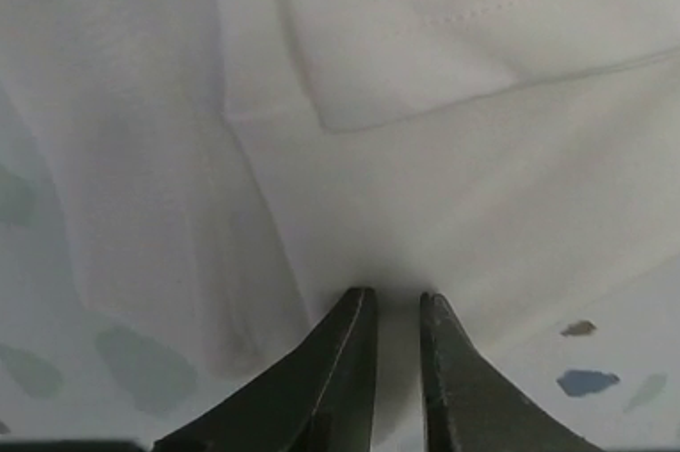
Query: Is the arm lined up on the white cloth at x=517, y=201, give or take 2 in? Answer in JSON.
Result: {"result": true}
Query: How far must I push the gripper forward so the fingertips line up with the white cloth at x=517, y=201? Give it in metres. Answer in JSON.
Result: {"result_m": 0.016}
